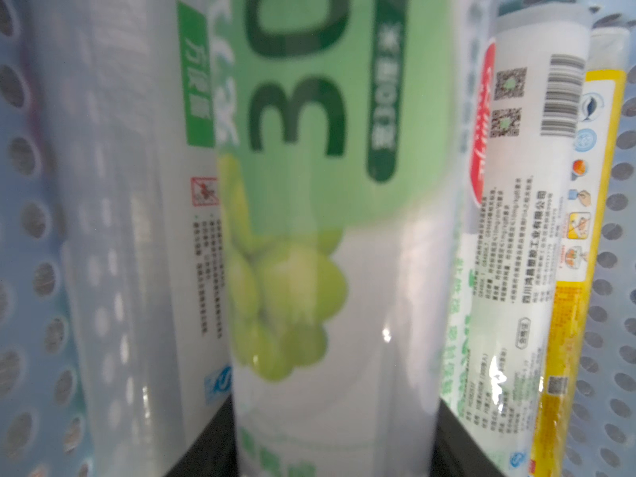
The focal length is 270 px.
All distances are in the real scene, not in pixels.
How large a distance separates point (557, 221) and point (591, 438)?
5.39 inches

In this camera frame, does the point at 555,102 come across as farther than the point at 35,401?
Yes

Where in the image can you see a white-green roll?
(335,289)

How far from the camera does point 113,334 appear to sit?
0.257ft

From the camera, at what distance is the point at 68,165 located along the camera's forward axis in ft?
0.22

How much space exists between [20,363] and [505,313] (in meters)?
0.16

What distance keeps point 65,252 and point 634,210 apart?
23.1 cm

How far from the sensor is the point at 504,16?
0.314 feet

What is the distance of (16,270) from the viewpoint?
0.07 m

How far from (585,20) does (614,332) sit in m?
0.14

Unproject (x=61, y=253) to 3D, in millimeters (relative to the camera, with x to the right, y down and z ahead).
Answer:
(-67, 4, 72)

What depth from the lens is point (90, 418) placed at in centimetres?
8.2

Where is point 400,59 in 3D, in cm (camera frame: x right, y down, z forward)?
(1.8, -3.7, 5.8)

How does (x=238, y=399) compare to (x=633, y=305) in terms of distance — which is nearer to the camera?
(x=238, y=399)

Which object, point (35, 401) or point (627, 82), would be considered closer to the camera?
point (35, 401)

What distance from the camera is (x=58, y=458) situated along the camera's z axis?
0.256ft

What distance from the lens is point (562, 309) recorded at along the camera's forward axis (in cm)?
13.3

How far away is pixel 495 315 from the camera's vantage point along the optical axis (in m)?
0.11
